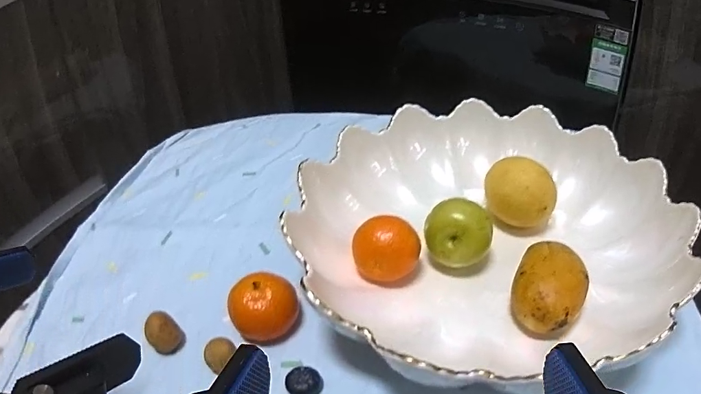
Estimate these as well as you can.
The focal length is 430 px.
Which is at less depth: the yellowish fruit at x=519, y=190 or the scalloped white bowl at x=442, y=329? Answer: the scalloped white bowl
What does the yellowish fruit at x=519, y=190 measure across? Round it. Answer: 0.05 meters
